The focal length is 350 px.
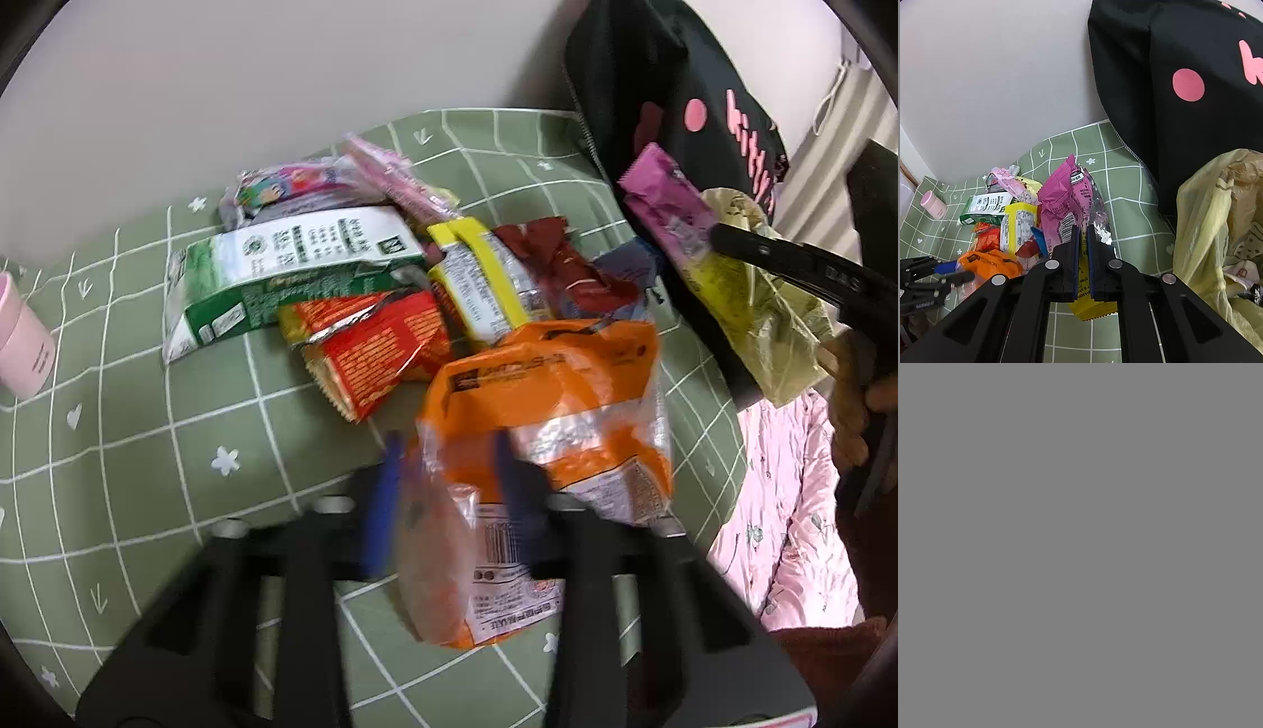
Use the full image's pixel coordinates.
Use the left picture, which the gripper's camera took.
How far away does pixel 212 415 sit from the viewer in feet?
0.466

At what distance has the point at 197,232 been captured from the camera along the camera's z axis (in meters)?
0.194

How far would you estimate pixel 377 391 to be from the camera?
0.523ft

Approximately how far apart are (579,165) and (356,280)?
257mm

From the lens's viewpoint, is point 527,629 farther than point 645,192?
No

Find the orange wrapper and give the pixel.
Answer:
[540, 381]

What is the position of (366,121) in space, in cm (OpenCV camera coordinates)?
(-6.5, -19.4, 22.6)

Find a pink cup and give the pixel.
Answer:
(23, 347)

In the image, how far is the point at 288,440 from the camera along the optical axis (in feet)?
0.488

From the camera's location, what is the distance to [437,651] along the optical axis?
110 millimetres

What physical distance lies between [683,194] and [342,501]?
24.6 cm

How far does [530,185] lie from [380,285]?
0.154 m

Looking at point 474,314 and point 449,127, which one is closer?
point 474,314

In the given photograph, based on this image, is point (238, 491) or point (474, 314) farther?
point (474, 314)

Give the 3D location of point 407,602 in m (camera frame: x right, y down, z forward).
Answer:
(-0.016, 0.103, 0.118)

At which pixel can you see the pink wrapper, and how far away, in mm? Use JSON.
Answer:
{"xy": [668, 202], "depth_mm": 169}

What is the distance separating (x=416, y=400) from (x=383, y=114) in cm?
23.0

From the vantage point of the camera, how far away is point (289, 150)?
0.213 metres

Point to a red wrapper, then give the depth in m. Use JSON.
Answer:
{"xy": [376, 347], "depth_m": 0.167}

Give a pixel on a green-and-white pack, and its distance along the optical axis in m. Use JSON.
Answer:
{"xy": [292, 263], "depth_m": 0.166}

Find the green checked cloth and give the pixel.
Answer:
(141, 448)

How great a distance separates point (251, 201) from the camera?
0.182m

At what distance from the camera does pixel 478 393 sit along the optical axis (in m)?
0.138
